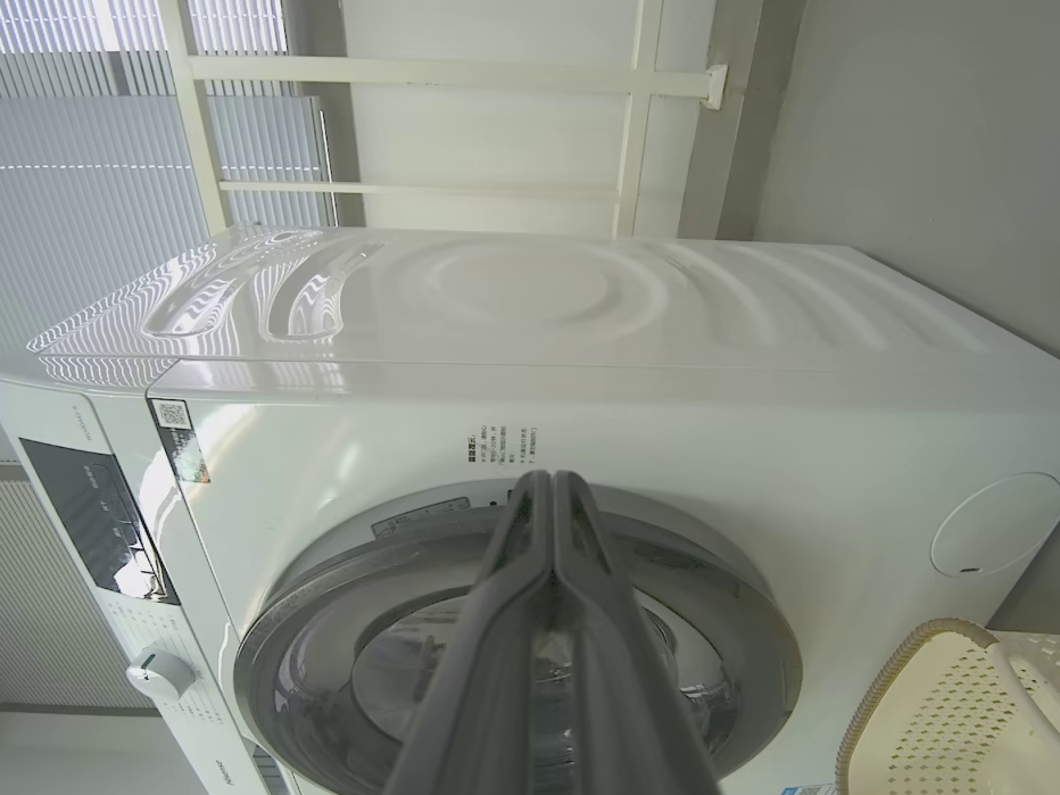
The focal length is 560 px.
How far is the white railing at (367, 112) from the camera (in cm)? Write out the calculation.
Real size ≈ 82.8 cm
Endpoints: (180, 112), (648, 112)
Apparent size = 648 − 180 = 468 px
Depth = focal length × real size / apparent size = 560 × 82.8 / 468 = 99.1 cm
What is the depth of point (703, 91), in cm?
103.3
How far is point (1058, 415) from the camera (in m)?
0.37
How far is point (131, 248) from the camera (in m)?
1.20
